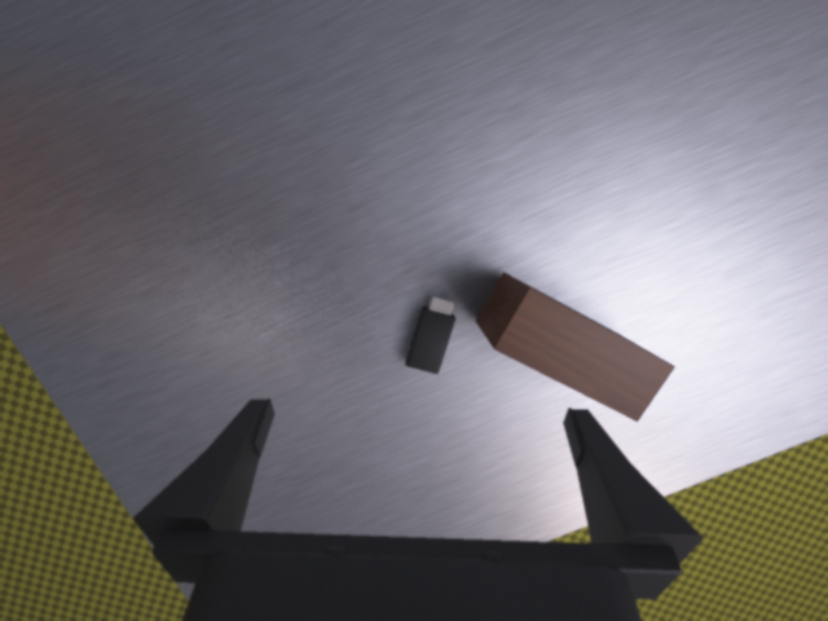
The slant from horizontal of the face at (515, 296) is 90 degrees.
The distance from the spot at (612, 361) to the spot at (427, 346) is 8.7 centimetres.
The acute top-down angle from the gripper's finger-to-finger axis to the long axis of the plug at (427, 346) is 75 degrees.
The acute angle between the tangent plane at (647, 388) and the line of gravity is 90 degrees.
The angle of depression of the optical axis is 77 degrees.
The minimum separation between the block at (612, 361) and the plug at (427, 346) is 1.1 centimetres.
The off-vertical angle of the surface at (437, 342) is 89 degrees.
